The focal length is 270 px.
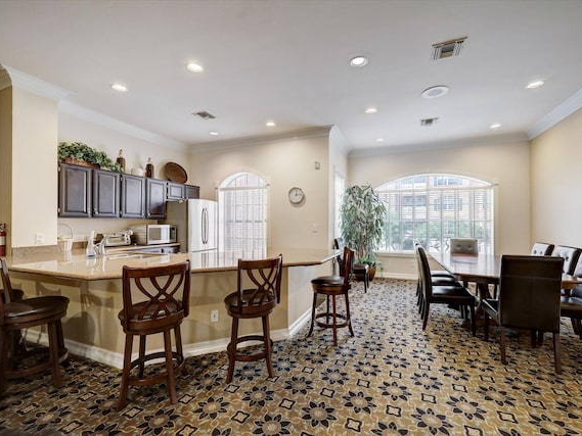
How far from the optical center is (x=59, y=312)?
2.26 m

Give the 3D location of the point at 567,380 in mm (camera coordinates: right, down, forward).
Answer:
(2309, 1360, 2292)

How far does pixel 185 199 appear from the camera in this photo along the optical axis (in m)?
5.49

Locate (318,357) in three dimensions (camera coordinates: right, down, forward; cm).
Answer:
(27, 137, 267)

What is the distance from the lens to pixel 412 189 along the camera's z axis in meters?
6.27

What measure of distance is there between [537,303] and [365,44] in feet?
9.50

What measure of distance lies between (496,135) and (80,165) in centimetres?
735

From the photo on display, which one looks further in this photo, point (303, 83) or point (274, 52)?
point (303, 83)

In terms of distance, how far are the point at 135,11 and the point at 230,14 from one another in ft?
2.55

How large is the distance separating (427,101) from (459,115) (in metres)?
0.96

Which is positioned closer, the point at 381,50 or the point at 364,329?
the point at 381,50

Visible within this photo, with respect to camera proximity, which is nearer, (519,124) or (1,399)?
(1,399)

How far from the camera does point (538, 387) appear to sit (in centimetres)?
219

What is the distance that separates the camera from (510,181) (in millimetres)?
5443

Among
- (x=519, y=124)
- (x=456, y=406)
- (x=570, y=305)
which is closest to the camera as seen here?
(x=456, y=406)

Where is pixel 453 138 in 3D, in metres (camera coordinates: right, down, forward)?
(3.36, -1.65, 5.66)

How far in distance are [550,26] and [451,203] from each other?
4.05 m

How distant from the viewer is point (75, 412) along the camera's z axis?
1918mm

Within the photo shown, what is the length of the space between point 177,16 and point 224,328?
290 cm

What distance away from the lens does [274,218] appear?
5.45 meters

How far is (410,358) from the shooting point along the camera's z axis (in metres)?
2.66

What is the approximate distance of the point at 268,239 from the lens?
5.52 meters

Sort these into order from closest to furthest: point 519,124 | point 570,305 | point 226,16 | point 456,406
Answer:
point 456,406 < point 226,16 < point 570,305 < point 519,124
